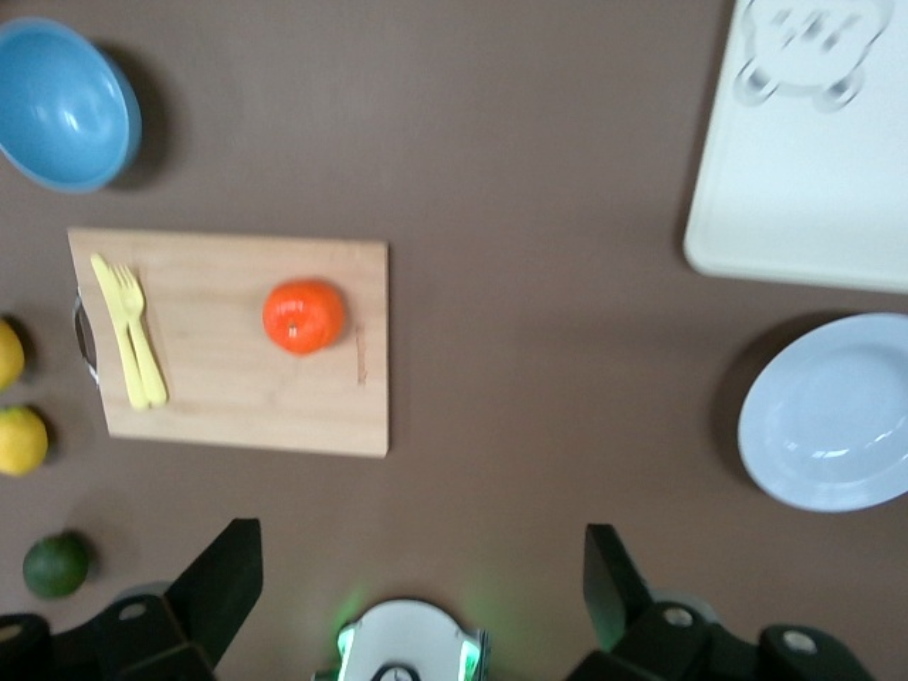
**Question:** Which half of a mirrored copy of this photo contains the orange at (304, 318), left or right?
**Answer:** right

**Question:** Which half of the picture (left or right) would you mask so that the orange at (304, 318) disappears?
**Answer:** left

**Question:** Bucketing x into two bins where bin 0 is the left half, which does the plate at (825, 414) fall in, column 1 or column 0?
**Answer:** column 1

